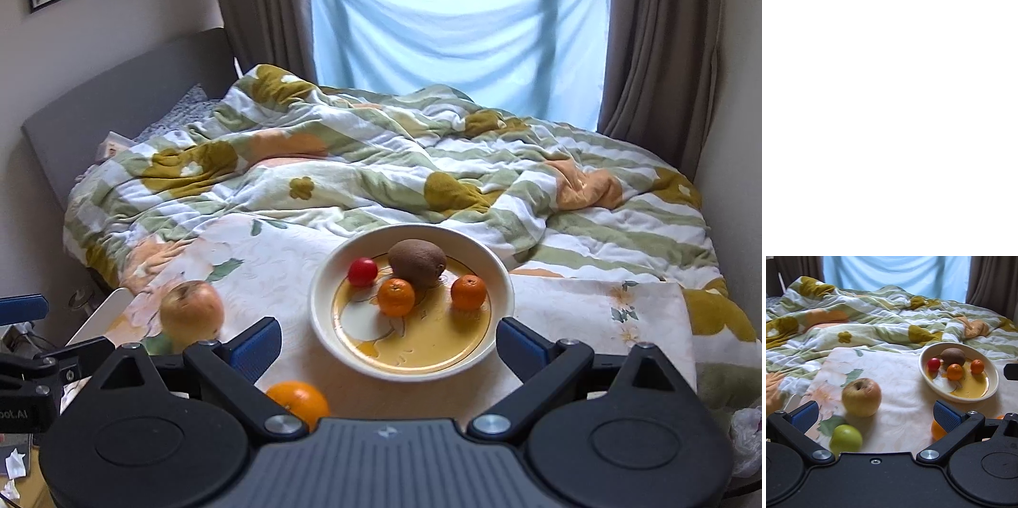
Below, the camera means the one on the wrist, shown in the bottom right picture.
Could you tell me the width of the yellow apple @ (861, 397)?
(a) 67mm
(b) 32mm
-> a
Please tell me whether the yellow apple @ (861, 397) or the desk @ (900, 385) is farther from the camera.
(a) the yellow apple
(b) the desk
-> b
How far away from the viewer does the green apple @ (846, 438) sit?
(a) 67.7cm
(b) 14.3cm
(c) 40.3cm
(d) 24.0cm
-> d
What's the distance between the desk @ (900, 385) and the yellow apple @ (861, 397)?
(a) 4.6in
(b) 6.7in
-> a
